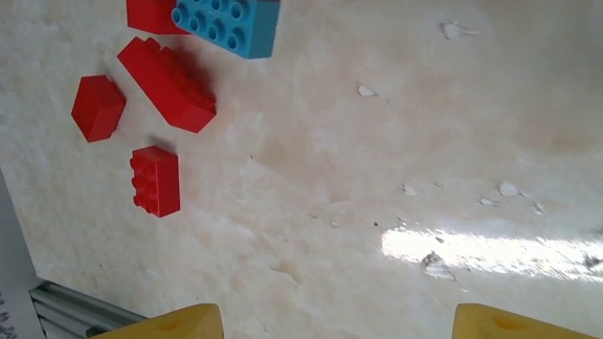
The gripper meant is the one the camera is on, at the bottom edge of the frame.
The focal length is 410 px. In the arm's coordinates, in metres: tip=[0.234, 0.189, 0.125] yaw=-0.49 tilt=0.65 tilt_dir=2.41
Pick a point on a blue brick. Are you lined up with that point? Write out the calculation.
Blue brick: at (225, 13)
Going straight down, the gripper lands at: (490, 184)
Error right in the picture ≈ -0.143 m
Error up in the picture ≈ 0.075 m
Picture right, in the arm's axes = (cos(yaw), sin(yaw)) = (cos(-0.49), sin(-0.49)) = (0.882, -0.471)
Picture up, in the arm's axes = (-sin(yaw), cos(yaw)) = (0.471, 0.882)
Move = error right · picture right + error up · picture up = -0.143 · (0.882, -0.471) + 0.075 · (0.471, 0.882) = (-0.091, 0.134) m
Target = tip + move = (0.234, 0.189) + (-0.091, 0.134) = (0.143, 0.323) m
Length of the move = √((-0.091)² + 0.134²) = 0.162 m
Lined up (within 0.02 m)? 0.162 ≥ 0.02, so no
